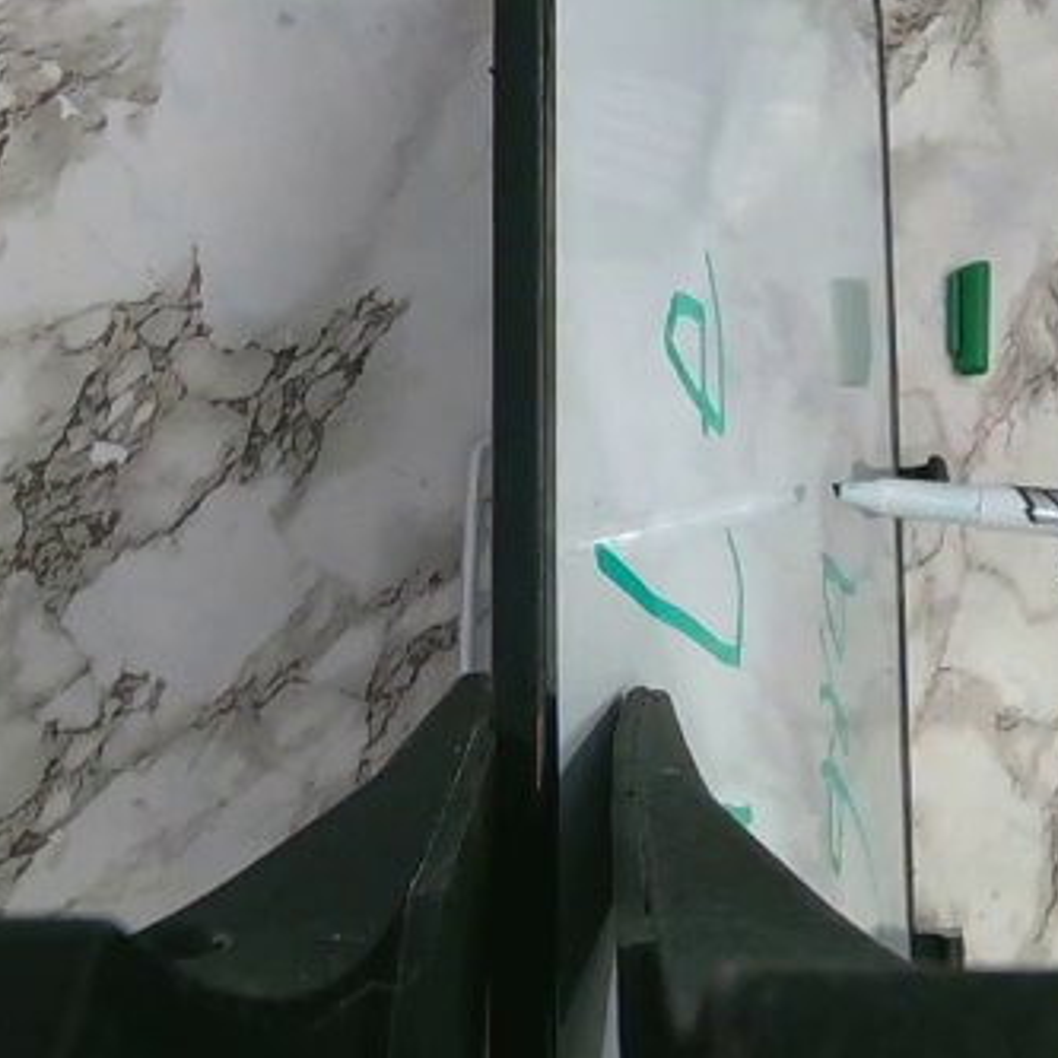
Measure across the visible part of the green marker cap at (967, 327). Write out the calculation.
True span ≈ 4.1 cm
Opposite edges: (967, 265), (967, 376)
Apparent span = 376 − 265 = 111 px
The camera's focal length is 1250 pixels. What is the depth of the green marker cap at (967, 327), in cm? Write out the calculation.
Depth = focal length × true span / apparent span = 1250 × 4.1 / 111 = 46.2 cm
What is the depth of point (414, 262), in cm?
34.7
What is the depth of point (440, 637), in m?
0.340
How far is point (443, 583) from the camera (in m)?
0.342
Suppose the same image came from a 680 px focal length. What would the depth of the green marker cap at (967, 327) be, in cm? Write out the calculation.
Depth = focal length × true span / apparent span = 680 × 4.1 / 111 = 25.1 cm
